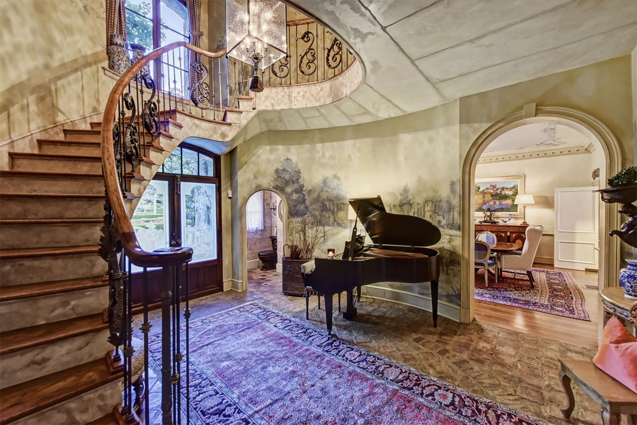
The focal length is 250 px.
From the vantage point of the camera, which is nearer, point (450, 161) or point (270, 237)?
point (450, 161)

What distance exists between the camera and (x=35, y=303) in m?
1.50

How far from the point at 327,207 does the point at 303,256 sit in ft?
3.47

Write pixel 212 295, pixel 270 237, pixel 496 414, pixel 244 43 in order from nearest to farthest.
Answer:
pixel 496 414
pixel 244 43
pixel 212 295
pixel 270 237

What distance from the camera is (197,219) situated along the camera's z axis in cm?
479

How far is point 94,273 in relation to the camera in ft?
5.94

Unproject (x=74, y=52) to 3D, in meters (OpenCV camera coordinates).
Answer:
(-3.07, -2.01, 3.20)

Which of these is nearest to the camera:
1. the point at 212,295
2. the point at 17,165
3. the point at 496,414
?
the point at 496,414

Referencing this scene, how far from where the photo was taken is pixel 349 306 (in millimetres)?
3678

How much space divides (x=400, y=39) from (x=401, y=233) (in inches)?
92.1

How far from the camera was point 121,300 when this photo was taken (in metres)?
1.36

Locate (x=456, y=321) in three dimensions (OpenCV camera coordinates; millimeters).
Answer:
(1975, 1550, 3637)

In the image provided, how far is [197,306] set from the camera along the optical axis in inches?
169

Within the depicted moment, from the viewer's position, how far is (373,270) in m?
3.21

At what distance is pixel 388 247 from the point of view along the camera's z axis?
13.6 feet

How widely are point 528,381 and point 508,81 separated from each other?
10.6 ft

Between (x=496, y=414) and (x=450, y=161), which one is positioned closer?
(x=496, y=414)

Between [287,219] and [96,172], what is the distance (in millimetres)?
3242

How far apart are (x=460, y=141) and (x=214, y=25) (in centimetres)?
535

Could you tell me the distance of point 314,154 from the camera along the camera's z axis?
5016mm

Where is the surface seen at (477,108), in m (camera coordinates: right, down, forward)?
(2.11, -1.39, 3.38)

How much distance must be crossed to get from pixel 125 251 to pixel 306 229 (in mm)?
4000

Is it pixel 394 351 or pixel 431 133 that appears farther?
pixel 431 133
